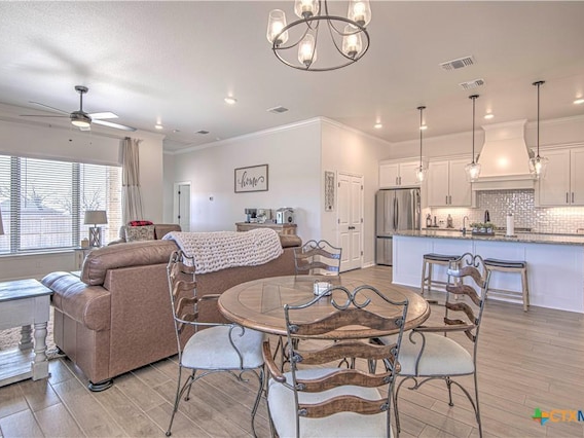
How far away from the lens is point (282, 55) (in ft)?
11.8

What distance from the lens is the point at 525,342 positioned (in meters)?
3.00

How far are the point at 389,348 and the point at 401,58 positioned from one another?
347cm

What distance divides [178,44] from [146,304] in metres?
2.67

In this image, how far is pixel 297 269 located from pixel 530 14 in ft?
10.2

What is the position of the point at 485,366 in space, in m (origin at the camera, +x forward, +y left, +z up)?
(2.55, -1.59, -1.21)

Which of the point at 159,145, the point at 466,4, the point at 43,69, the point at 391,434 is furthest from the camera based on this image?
the point at 159,145

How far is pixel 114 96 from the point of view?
4810 millimetres

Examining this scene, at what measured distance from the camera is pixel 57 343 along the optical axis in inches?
105

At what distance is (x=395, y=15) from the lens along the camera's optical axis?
2.78 m

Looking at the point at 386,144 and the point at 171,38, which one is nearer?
the point at 171,38

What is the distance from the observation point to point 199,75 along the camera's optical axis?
4054 millimetres

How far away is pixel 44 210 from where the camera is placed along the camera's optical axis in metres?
5.75

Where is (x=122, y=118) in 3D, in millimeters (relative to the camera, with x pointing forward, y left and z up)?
(5990, 3283, 1947)

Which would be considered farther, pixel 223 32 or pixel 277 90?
pixel 277 90

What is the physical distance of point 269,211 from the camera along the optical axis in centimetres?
662

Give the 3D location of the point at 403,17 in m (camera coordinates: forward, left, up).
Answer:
(2.81, -1.01, 1.82)

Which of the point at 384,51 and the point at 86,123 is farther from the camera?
the point at 86,123

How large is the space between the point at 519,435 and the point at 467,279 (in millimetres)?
3425

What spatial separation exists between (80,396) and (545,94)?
6.53 m

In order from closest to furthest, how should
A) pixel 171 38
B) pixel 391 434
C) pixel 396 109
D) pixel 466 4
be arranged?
pixel 391 434 → pixel 466 4 → pixel 171 38 → pixel 396 109

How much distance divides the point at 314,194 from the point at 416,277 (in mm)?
2327

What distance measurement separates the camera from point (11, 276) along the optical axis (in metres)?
5.33
